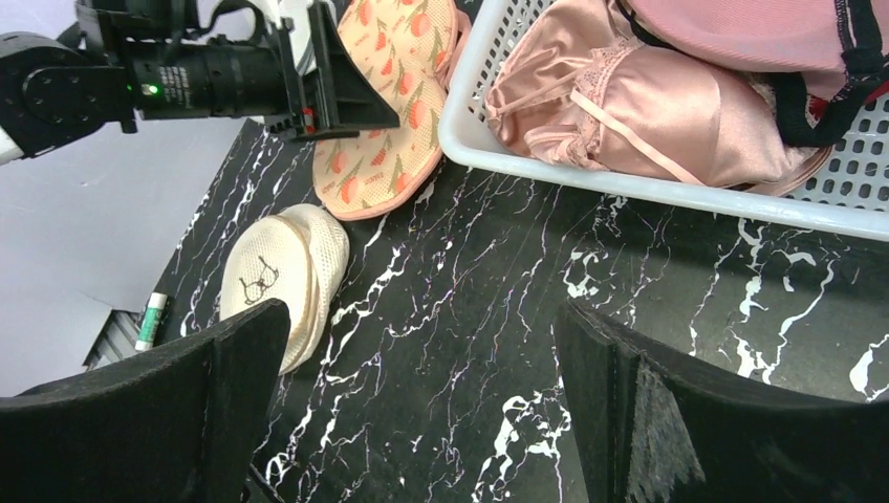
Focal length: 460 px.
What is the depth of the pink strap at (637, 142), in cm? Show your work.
Real size ≈ 9.1 cm
Endpoints: (572, 94), (694, 184)
Size in the image = √((694 - 572)² + (184 - 94)²) = 152 px
Depth = focal length × real size / size in the image = 460 × 9.1 / 152 = 27.5 cm
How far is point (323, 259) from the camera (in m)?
0.467
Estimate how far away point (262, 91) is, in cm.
36.5
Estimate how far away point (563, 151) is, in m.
0.284
